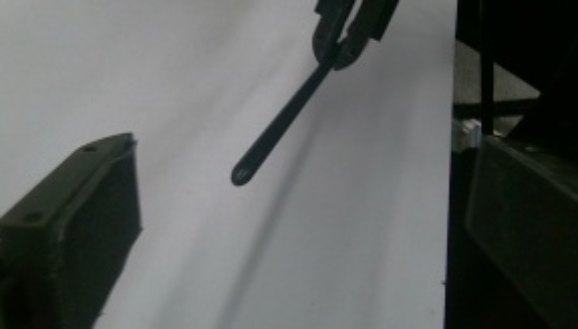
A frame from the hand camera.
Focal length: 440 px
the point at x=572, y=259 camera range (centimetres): 8
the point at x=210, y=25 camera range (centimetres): 27
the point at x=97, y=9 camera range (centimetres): 24
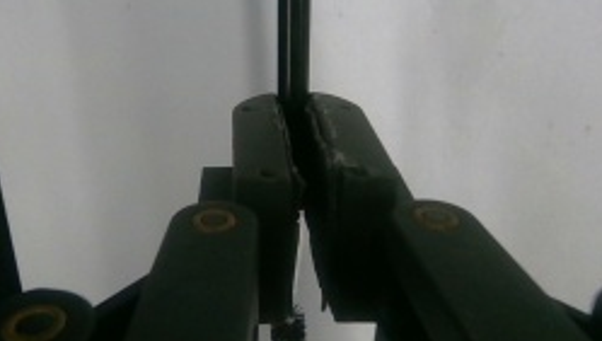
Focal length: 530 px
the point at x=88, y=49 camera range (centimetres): 17
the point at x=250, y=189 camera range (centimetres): 8
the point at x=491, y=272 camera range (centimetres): 7
